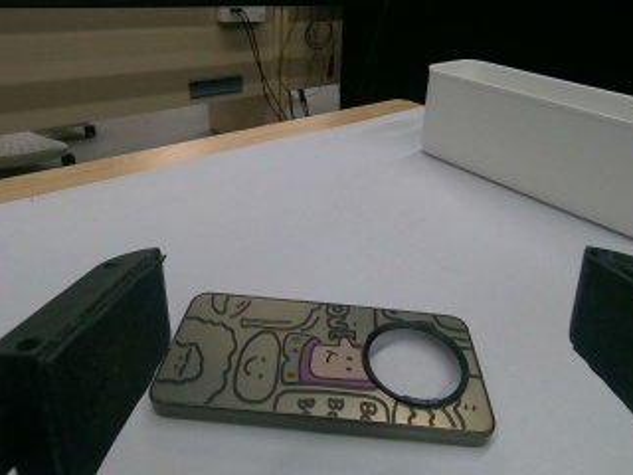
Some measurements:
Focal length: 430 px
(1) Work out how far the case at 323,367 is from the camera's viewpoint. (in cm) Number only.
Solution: 21.9
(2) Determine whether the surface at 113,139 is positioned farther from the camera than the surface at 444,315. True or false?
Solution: True
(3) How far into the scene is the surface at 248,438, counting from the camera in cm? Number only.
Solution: 19.7
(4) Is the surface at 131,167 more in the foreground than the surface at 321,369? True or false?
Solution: False
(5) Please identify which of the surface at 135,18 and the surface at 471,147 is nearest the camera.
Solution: surface at 471,147
